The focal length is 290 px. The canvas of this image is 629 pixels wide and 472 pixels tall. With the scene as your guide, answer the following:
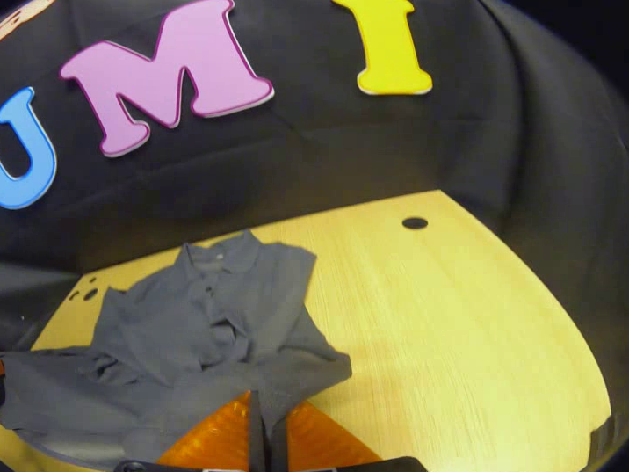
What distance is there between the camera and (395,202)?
2.169 ft

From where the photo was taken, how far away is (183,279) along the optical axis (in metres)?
0.53

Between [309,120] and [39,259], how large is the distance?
2.788 ft

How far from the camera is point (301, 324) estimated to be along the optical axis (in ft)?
1.22

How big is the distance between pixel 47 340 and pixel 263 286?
600 millimetres

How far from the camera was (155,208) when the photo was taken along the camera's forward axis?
1.818 feet

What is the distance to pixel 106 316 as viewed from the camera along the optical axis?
1.302 feet

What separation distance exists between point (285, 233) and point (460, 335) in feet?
1.41

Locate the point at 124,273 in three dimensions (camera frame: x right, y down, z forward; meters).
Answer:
(-0.493, 0.100, 0.610)

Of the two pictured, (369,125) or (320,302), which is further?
(369,125)

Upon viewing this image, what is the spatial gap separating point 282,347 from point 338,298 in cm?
12.9

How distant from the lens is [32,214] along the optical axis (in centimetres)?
43.6

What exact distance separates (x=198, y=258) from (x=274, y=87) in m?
0.44

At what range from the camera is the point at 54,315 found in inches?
20.02

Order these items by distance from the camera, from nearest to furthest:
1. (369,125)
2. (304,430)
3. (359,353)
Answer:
(304,430), (359,353), (369,125)

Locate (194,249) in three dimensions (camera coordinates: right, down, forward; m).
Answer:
(-0.279, 0.030, 0.616)

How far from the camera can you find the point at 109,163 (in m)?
0.44

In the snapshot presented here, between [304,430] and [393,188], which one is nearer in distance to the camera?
[304,430]

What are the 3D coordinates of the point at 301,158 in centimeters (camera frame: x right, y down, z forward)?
(-2.0, -17.9, 55.6)

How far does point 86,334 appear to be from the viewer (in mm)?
420

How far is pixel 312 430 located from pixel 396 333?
0.890ft

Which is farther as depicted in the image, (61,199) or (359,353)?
(61,199)

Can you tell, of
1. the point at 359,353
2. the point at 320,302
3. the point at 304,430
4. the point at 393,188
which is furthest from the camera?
the point at 393,188
